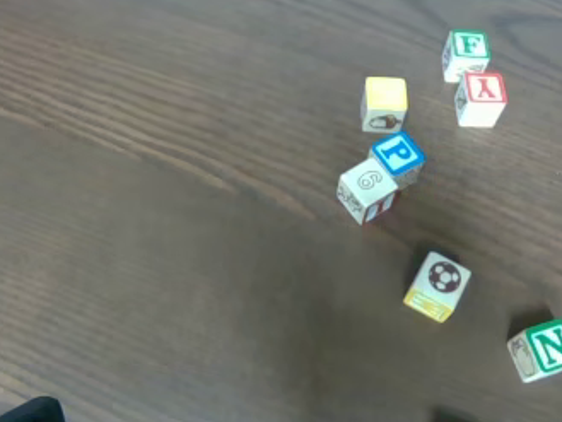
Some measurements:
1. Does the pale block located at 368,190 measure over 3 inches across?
no
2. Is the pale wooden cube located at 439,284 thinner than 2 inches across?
yes
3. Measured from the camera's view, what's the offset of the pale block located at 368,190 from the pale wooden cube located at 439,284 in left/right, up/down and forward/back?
1.7 inches left, 2.4 inches up and 1.0 inches forward
